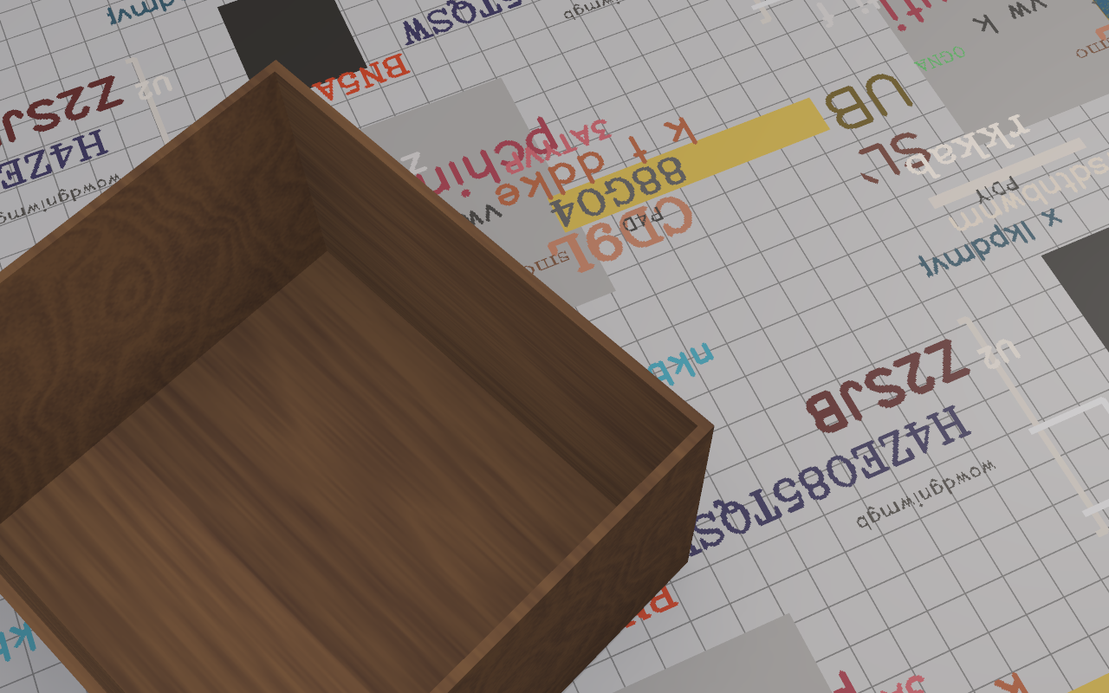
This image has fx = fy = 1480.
### How far does the spot at pixel (781, 485) lie from the point of view of this shot? Give it in millimeters. No need to be exact. Leave out the unit.
379

### Estimate depth: the spot at pixel (350, 473). Give it in millimeters. No need to be exact. Leave out the unit.
379

### Please determine how far apart the spot at pixel (350, 473) and the spot at pixel (364, 687) are. Give it in millimeters. No need to be exact. Leave out the unit.
56

### Please tell me the depth of the spot at pixel (364, 687) as seen from the camera. Give it in millimeters. No need to be exact. Leave out the unit.
354

### From this vantage point, how far off is the spot at pixel (677, 653)? Give it in millimeters. No need to be exact. Leave out the unit.
360

### quick q: the spot at pixel (434, 409) under 200 mm from the cam?
No.

